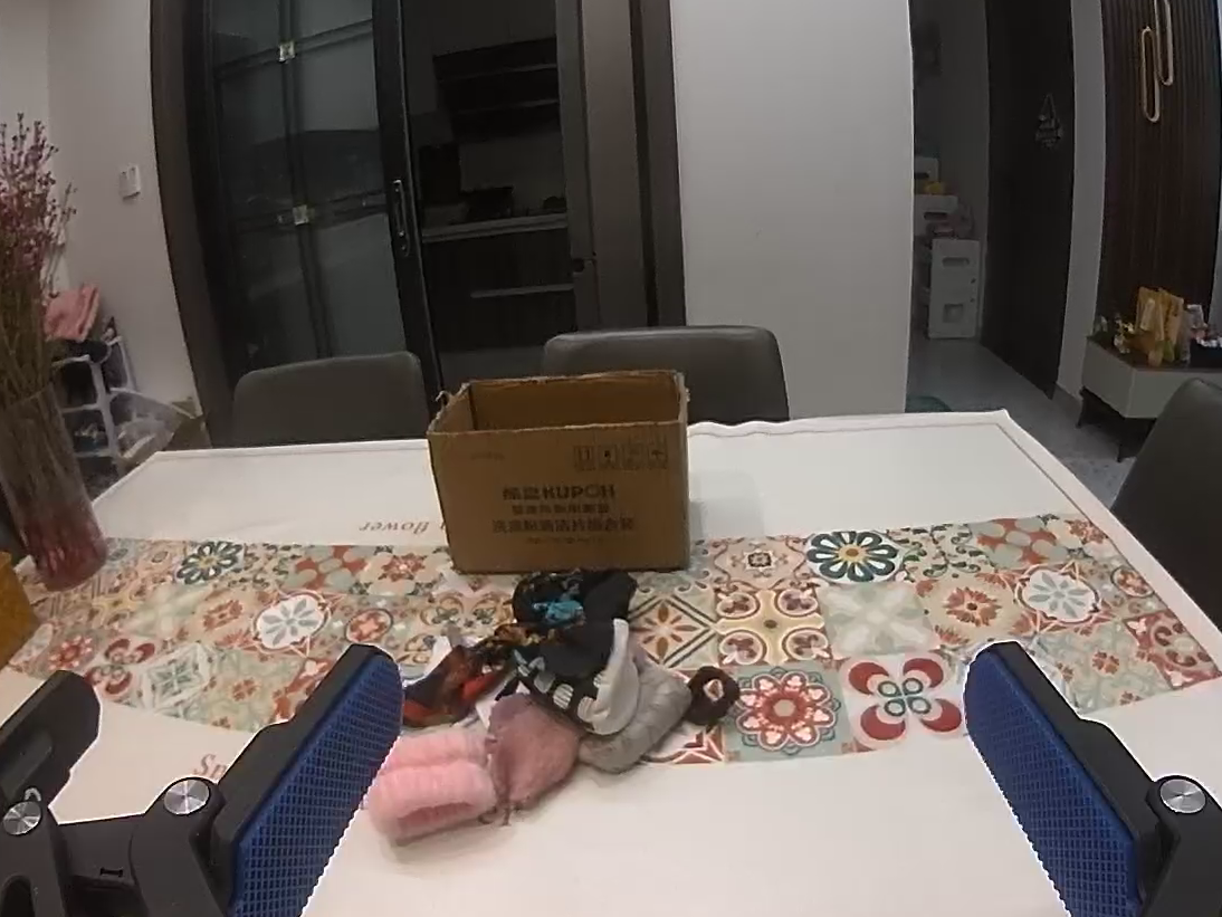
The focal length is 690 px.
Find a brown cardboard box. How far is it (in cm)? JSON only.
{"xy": [570, 471], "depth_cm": 59.7}
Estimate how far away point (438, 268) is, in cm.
359.5
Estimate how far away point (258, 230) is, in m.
1.72
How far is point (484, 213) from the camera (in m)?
3.70
